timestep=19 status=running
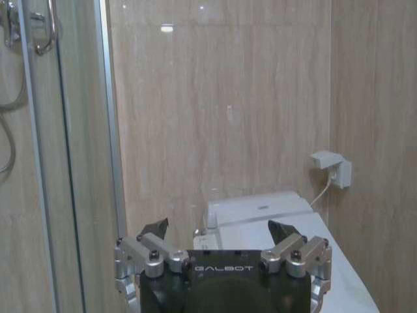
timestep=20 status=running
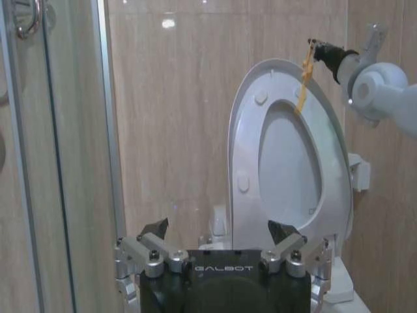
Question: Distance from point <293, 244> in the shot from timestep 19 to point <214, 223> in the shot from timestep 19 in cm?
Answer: It's about 72.4 centimeters.

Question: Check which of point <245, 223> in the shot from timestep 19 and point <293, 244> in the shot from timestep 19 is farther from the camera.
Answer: That's point <245, 223> in the shot from timestep 19.

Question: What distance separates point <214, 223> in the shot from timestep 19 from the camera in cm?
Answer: Roughly 86.6 centimeters from the viewpoint.

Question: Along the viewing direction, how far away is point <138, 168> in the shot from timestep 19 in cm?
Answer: I'd say 100.6 centimeters.

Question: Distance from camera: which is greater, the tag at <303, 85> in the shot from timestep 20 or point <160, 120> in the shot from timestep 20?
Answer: Point <160, 120> in the shot from timestep 20 sits farther back.

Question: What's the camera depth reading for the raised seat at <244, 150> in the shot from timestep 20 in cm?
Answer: Estimated at 64.3 centimeters.

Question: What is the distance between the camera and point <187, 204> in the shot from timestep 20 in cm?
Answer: I'd say 96.3 centimeters.

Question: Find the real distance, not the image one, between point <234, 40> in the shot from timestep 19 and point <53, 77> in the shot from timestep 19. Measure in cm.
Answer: They're about 75.2 centimeters apart.

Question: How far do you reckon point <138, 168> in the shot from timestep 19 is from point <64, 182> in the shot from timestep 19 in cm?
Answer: approx 39.4 centimeters

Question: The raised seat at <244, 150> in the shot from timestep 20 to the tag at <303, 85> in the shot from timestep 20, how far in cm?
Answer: ~26.0 centimeters

